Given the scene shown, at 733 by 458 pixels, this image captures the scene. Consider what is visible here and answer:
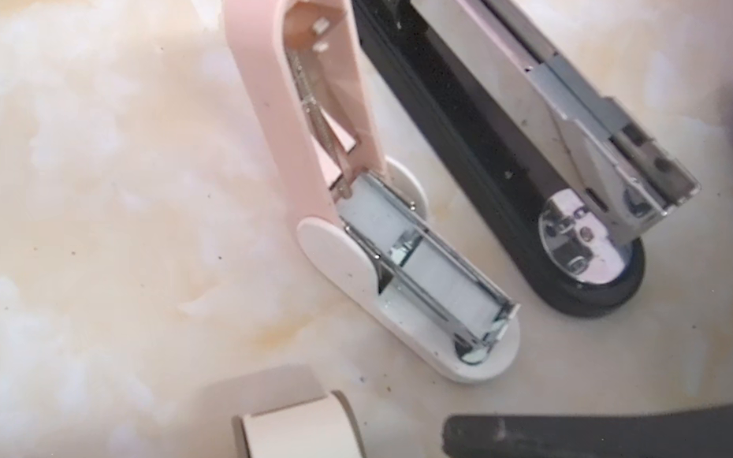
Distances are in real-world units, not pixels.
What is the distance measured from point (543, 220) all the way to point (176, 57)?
0.409 feet

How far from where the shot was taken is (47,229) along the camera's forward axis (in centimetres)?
14.0

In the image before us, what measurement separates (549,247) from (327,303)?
66 mm

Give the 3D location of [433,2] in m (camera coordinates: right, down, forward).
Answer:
(0.018, -0.063, 0.167)

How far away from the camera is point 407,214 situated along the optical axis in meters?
0.144

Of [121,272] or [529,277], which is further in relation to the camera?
[529,277]

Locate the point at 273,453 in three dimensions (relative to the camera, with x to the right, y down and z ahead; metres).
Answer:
(-0.019, 0.043, 0.104)

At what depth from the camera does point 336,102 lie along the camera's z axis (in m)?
0.130

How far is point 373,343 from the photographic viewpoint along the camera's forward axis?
0.491 ft

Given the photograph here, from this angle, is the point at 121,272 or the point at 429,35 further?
the point at 429,35

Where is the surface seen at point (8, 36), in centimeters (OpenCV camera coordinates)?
(-11.6, -5.8, 16.0)

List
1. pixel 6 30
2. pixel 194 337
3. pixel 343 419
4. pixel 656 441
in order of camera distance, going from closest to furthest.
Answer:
1. pixel 656 441
2. pixel 343 419
3. pixel 194 337
4. pixel 6 30

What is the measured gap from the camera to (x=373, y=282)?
0.138m

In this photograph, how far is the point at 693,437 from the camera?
0.083m

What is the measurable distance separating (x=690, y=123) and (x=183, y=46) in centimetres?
17.8

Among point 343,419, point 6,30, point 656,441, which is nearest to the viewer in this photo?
point 656,441

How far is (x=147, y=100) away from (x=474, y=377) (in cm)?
12.5

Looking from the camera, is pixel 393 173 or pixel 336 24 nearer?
pixel 336 24

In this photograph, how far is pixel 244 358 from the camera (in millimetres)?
140

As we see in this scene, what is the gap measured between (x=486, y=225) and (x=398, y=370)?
53mm

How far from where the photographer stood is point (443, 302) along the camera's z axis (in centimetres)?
14.2

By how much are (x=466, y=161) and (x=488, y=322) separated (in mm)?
51

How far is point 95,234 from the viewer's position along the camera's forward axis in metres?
0.143
